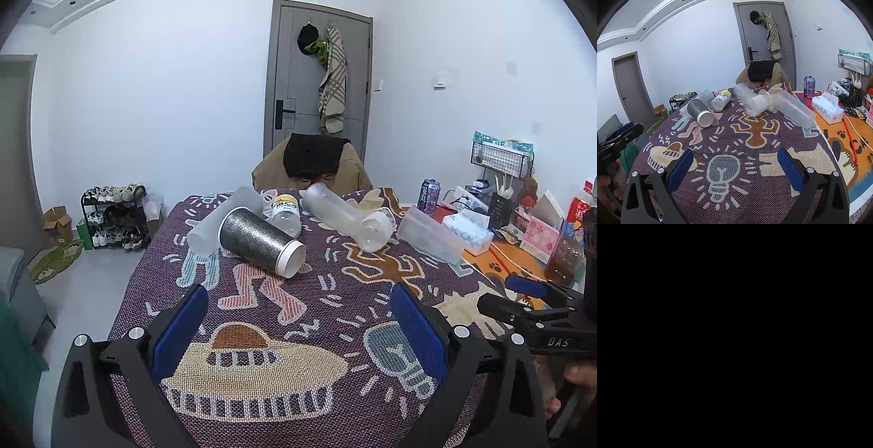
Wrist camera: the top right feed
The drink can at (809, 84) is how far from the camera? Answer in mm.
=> Depth: 422 mm.
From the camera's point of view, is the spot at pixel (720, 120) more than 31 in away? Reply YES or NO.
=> NO.
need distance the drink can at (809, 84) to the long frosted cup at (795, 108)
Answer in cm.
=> 25.6 cm
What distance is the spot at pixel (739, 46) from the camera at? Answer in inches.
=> It's 57.5 in away.
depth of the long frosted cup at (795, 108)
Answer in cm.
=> About 30.5 cm from the camera.
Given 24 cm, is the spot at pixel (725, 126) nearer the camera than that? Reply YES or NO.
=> NO.
